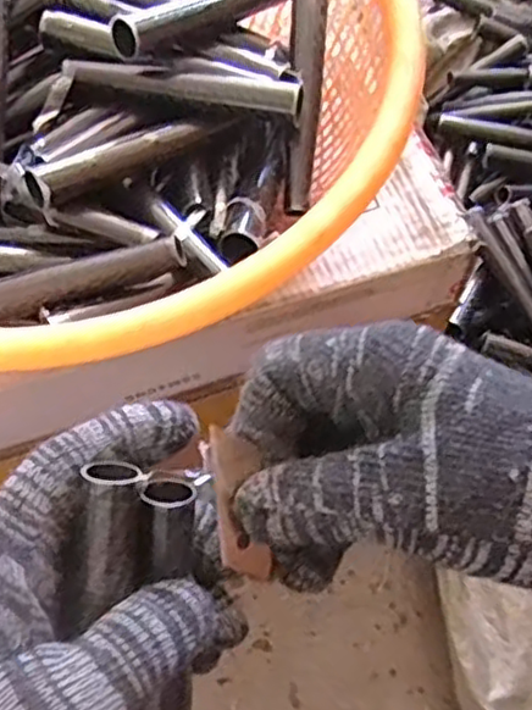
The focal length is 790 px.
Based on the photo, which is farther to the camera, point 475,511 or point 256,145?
point 256,145

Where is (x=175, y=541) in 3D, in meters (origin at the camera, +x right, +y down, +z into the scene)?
(-0.027, 0.055, 0.230)

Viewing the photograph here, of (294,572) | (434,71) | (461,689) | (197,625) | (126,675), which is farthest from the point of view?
(434,71)

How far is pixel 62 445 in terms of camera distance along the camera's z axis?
228 millimetres

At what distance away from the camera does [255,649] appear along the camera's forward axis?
691mm

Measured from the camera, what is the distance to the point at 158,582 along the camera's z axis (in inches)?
8.99

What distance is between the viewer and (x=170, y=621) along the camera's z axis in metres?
0.216

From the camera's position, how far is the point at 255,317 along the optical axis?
499mm

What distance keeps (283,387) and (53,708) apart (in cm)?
10.9

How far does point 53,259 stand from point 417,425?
300 mm

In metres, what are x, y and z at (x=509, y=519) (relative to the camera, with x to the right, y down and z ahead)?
(0.065, 0.044, 0.211)

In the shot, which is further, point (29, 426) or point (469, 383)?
point (29, 426)

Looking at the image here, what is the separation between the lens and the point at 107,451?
0.759ft

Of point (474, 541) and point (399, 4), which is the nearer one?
point (474, 541)

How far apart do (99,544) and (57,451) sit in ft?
0.095

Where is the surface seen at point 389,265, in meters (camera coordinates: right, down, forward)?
(0.081, -0.058, 0.513)

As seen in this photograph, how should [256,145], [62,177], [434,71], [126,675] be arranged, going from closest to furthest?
1. [126,675]
2. [62,177]
3. [256,145]
4. [434,71]

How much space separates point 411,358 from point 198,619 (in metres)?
0.097

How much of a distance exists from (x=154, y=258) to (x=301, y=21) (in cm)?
19.5

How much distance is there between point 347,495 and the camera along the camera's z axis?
0.226m

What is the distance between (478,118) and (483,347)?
0.275 metres

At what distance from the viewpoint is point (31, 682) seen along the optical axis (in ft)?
0.631

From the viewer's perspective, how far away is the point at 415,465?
0.718ft
